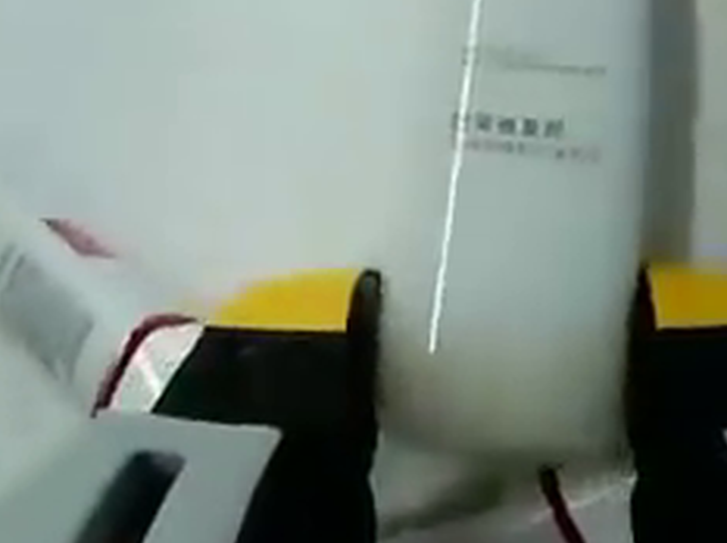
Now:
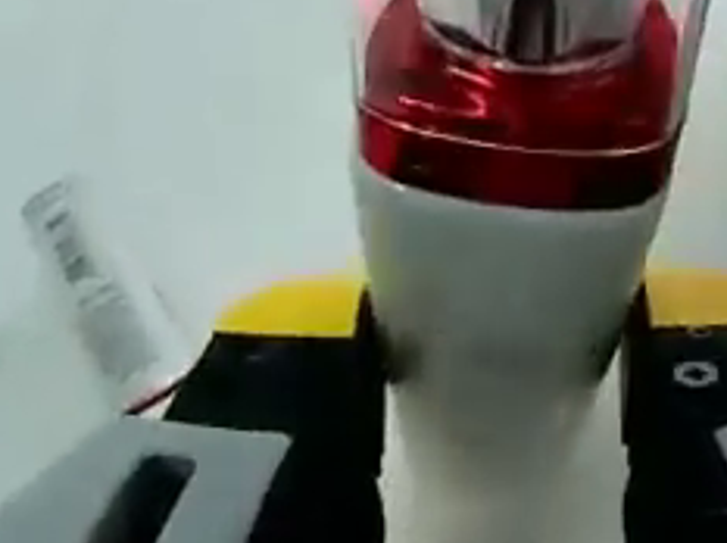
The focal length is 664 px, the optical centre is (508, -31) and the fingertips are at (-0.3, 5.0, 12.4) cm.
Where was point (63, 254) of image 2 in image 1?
out of view
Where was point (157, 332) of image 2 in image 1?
[78, 286]
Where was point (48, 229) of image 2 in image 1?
out of view
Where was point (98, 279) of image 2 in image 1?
out of view
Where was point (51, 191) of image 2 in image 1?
out of view
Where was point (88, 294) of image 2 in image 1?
out of view
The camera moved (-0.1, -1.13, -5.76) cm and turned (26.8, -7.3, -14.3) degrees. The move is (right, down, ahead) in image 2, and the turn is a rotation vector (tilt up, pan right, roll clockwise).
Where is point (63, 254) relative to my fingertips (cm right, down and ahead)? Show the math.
Match in image 1: out of view, so can't triangulate
Depth ≈ 13.9 cm
Right of the camera ≈ -12.1 cm
Down from the camera ≈ 7.8 cm
Offset = (right, down, depth) - fingertips = (-12.1, 7.8, 13.9) - (-0.3, 5.0, 12.4) = (-11.8, 2.8, 1.5) cm
Would the fingertips close on that exact spot? no
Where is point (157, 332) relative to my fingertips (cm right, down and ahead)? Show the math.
Match in image 1: (78, 286)
Lens distortion: too large to triangulate
Depth ≈ 13.1 cm
Right of the camera ≈ -8.8 cm
Down from the camera ≈ 9.1 cm
Offset = (right, down, depth) - fingertips = (-8.8, 9.1, 13.1) - (-0.3, 5.0, 12.4) = (-8.5, 4.1, 0.7) cm
Would the fingertips close on that exact spot? no
